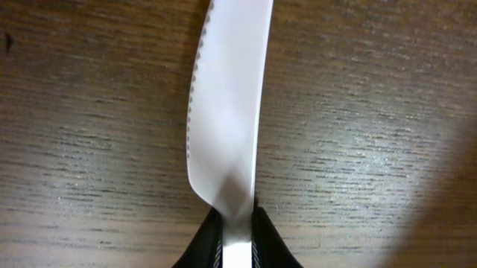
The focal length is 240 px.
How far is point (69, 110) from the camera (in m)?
0.070
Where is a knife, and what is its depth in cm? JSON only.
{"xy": [226, 112], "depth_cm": 7.4}
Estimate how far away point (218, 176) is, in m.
0.085
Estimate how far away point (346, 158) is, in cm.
8.9
